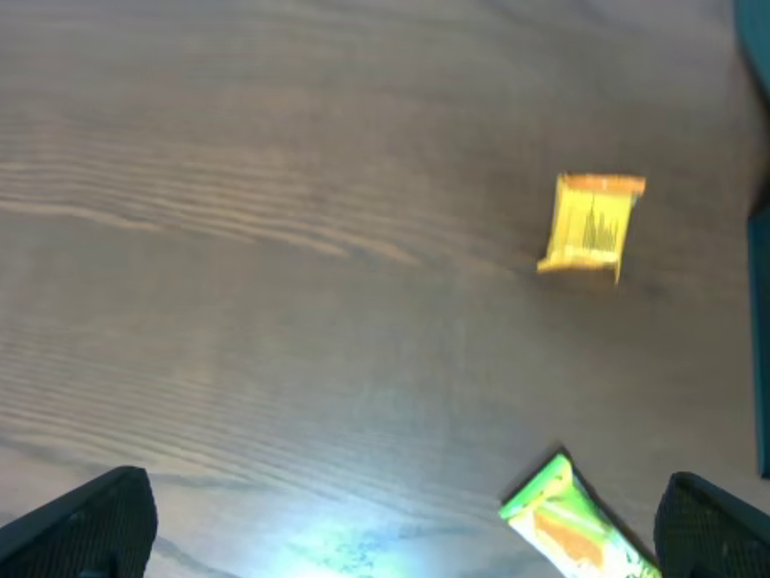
### Compared to the green packet near (553,512), is the yellow Apollo packet near (593,196) down or up on screen?
up

### which way from the green packet near (553,512) is the gripper in the image, left or right?
left

### From the yellow Apollo packet near (593,196), is the gripper toward the right or left edge of the image?
left

